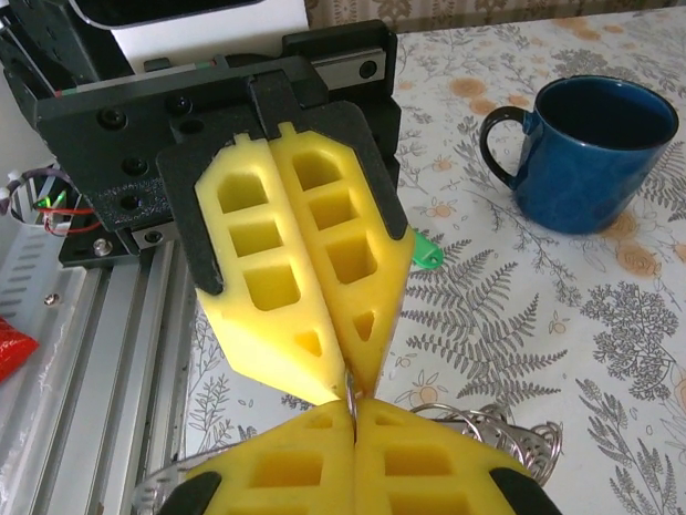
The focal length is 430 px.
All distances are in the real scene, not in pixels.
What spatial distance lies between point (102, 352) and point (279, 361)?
247 mm

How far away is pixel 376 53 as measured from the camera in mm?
136

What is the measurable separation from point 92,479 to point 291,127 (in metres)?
0.237

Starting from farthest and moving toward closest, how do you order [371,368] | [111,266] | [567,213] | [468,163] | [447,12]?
[447,12], [468,163], [111,266], [567,213], [371,368]

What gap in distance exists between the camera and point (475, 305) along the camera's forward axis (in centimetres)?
29.4

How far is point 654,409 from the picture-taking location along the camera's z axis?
9.58 inches

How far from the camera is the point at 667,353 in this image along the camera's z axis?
0.865 ft

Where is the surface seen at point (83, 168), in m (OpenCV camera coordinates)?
(-0.069, -0.023, 0.114)

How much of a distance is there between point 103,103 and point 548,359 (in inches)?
10.47

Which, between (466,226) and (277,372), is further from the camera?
(466,226)

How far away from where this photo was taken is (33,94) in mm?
265

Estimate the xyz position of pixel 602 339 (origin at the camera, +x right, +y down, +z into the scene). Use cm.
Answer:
(16.6, 5.2, 27.2)

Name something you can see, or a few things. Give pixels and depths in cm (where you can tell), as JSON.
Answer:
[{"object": "blue mug", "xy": [589, 152], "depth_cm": 26.4}, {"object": "green-headed key", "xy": [425, 254], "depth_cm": 32.0}, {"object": "keyring", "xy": [533, 440]}]

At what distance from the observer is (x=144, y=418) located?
260 millimetres

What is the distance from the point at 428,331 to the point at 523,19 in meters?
0.587

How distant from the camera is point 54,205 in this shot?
1.169 feet

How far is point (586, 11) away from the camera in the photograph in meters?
0.644

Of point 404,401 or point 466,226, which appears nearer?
point 404,401
